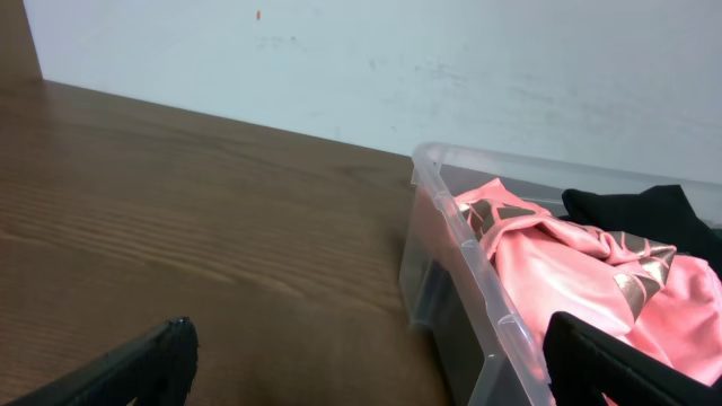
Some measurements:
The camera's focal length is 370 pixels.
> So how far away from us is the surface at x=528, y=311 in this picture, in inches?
6.4 in
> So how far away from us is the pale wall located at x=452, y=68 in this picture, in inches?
21.4 in
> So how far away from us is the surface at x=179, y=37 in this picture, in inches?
21.8 in
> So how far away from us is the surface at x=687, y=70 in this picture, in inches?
20.5 in
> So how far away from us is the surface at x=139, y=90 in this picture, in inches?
23.6 in
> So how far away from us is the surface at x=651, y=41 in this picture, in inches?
19.9 in
